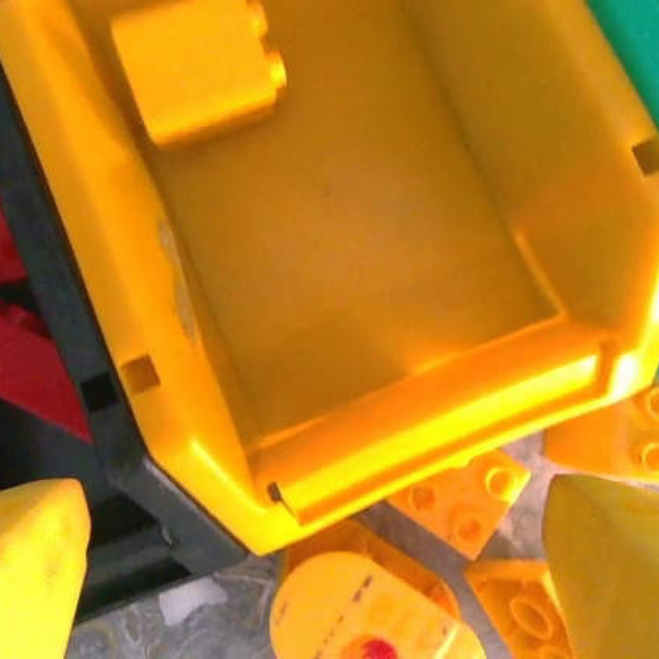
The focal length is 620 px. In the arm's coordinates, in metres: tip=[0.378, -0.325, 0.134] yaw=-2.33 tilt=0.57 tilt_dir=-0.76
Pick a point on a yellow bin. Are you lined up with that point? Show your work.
Yellow bin: at (487, 137)
Going straight down, the gripper lands at: (312, 448)
Offset right in the image ≈ 0.053 m
Offset up in the image ≈ 0.089 m
Image right, in the arm's axes = (cos(yaw), sin(yaw)) = (cos(-2.33), sin(-2.33)) = (-0.688, -0.725)
Image up, in the arm's axes = (-sin(yaw), cos(yaw)) = (0.725, -0.688)
Move = offset right × image right + offset up × image up = 0.053 × (-0.688, -0.725) + 0.089 × (0.725, -0.688) = (0.028, -0.100) m
New position = tip + move = (0.378, -0.325) + (0.028, -0.100) = (0.406, -0.425) m
Distance to move = √(0.028² + (-0.100)²) = 0.104 m
Lined up (within 0.02 m)? 0.104 ≥ 0.02, so no
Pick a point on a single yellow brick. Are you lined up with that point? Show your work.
Single yellow brick: at (198, 62)
Going straight down, the gripper lands at: (312, 448)
Offset right in the image ≈ -0.032 m
Offset up in the image ≈ 0.106 m
Image right, in the arm's axes = (cos(yaw), sin(yaw)) = (cos(-2.33), sin(-2.33)) = (-0.688, -0.725)
Image up, in the arm's axes = (-sin(yaw), cos(yaw)) = (0.725, -0.688)
Move = offset right × image right + offset up × image up = -0.032 × (-0.688, -0.725) + 0.106 × (0.725, -0.688) = (0.099, -0.050) m
New position = tip + move = (0.378, -0.325) + (0.099, -0.050) = (0.477, -0.375) m
Distance to move = √(0.099² + (-0.050)²) = 0.111 m
Lined up (within 0.02 m)? 0.111 ≥ 0.02, so no
